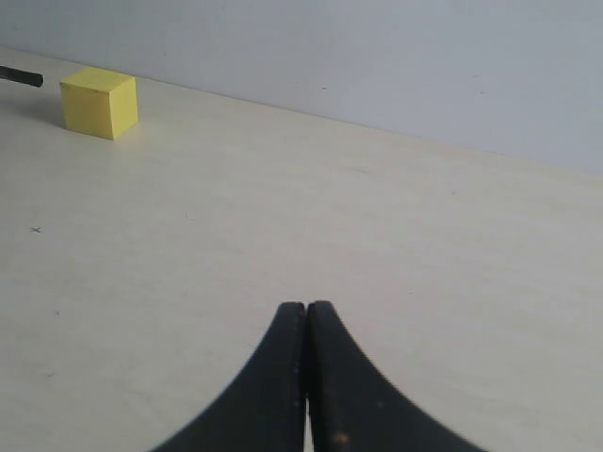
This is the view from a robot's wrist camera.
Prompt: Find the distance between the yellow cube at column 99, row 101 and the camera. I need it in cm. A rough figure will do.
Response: 47

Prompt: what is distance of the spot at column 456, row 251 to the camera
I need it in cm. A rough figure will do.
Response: 42

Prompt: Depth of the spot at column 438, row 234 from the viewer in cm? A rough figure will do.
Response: 43

